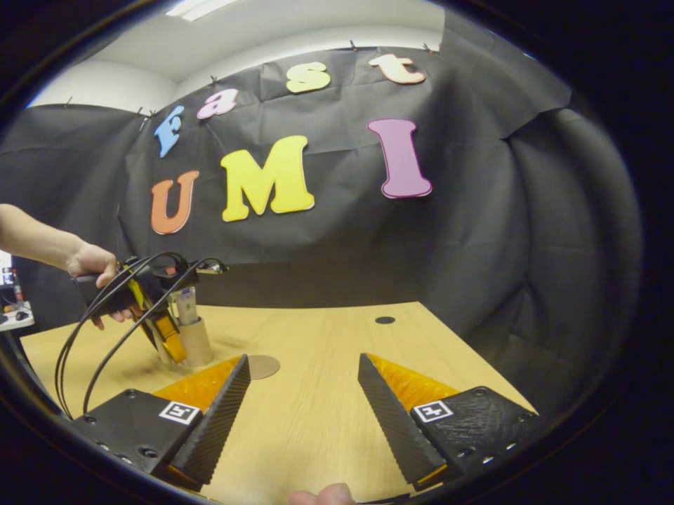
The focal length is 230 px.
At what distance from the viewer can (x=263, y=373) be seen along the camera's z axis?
314mm

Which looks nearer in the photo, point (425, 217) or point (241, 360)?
point (241, 360)

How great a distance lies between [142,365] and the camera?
0.859 feet

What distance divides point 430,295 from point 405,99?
777 mm

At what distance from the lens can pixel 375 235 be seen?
2.164ft

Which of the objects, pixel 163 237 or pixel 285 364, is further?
pixel 163 237

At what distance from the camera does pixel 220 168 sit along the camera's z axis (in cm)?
74.8

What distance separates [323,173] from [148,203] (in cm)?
89.6

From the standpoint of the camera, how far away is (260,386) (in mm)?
274

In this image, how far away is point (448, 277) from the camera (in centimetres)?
63.7

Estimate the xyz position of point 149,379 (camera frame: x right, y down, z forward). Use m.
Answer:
(-0.313, 0.252, 0.225)

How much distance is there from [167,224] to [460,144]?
121.0 centimetres

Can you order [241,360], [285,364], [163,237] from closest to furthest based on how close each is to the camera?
[241,360]
[285,364]
[163,237]

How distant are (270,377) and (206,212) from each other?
0.725 meters

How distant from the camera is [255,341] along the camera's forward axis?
0.450 meters

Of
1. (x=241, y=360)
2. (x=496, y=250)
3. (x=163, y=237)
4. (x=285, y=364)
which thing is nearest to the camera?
(x=241, y=360)

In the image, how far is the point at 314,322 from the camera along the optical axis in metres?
0.578

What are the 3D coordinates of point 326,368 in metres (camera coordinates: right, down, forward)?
(-0.012, 0.223, 0.337)

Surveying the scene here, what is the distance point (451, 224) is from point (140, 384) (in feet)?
2.837

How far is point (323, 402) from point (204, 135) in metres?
1.156

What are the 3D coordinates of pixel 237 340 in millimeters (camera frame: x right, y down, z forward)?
(-223, 232, 447)

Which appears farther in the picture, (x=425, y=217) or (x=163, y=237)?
(x=163, y=237)

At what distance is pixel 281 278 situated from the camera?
71.0cm
